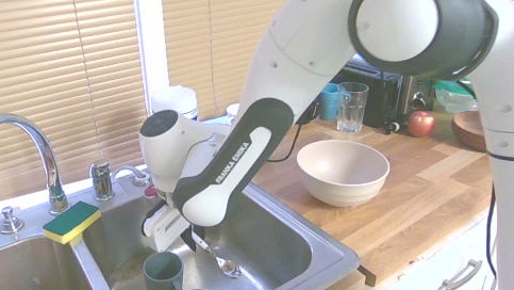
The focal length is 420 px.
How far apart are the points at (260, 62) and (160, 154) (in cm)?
24.6
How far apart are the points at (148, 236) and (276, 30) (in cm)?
45.8
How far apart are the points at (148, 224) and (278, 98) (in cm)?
36.9
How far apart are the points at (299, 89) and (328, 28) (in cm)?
8.9
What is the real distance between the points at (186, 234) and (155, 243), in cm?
9.6
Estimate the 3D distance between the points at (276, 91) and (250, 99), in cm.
3.5
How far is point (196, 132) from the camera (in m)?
0.690
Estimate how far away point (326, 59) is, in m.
0.491
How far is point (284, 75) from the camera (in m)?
0.522
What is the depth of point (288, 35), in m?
0.494
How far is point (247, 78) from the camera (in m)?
0.565
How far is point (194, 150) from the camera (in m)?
0.692
